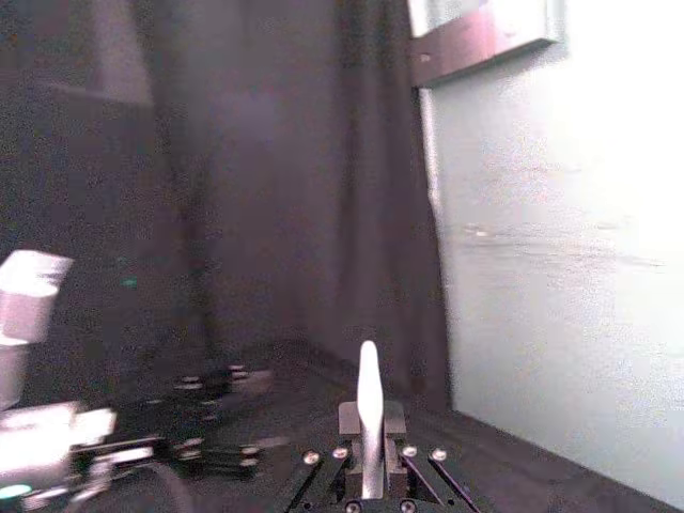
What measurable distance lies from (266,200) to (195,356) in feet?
1.051

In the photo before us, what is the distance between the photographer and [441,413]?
1.714 ft

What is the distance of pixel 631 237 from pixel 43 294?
0.682 m

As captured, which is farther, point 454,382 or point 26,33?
point 454,382

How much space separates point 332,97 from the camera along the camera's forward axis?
0.800 meters

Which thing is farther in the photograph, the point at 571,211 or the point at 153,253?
the point at 153,253

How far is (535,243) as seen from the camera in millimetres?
707

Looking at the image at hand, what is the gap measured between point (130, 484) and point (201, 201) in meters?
0.457

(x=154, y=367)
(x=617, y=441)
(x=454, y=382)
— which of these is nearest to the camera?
(x=617, y=441)

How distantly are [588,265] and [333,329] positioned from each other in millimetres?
476

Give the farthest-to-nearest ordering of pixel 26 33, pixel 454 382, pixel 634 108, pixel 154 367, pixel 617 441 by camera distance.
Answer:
pixel 454 382, pixel 154 367, pixel 617 441, pixel 26 33, pixel 634 108

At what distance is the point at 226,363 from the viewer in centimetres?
75.4

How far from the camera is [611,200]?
60.2 cm

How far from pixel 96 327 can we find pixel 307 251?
0.389m

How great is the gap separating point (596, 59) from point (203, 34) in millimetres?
609

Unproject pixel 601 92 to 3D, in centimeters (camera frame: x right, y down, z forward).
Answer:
(36.7, -23.3, 58.9)

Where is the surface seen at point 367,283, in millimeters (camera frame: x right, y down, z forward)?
(53, 54, 868)

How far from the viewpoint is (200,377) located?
1.231 feet

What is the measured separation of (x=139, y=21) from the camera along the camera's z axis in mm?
658

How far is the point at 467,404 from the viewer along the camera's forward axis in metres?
0.888

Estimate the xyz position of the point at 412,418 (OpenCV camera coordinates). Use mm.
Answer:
(87, 199, 518)

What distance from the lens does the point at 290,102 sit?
776 millimetres

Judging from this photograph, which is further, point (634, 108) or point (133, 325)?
point (133, 325)
